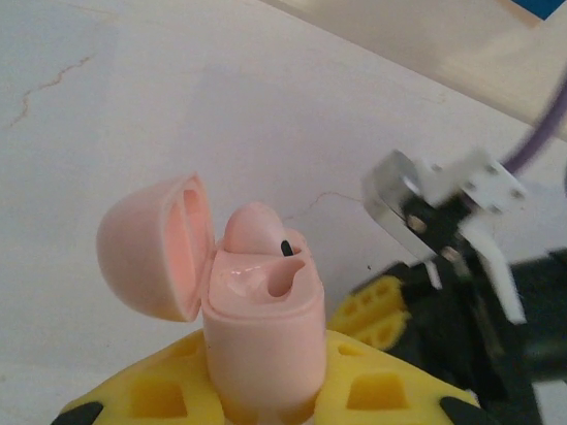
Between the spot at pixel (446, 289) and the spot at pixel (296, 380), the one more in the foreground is the spot at pixel (296, 380).
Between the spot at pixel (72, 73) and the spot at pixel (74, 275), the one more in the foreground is the spot at pixel (74, 275).
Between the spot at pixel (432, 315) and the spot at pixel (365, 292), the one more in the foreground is the spot at pixel (432, 315).
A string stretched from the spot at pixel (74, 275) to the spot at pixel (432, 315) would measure 17.7 cm.
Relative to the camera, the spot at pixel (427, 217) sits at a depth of 17.1 cm.
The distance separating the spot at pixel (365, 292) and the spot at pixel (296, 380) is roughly 18.7 cm.
